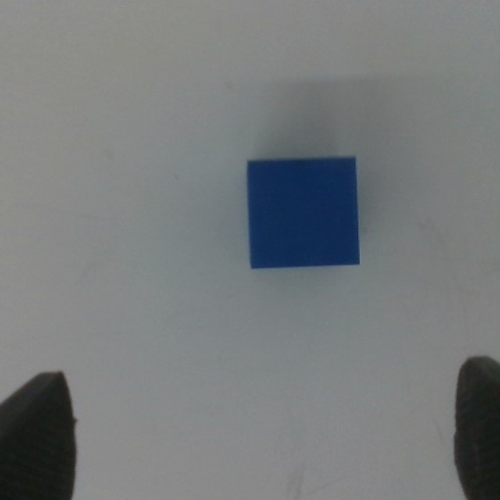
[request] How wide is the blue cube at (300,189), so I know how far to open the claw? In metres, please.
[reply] about 0.048 metres
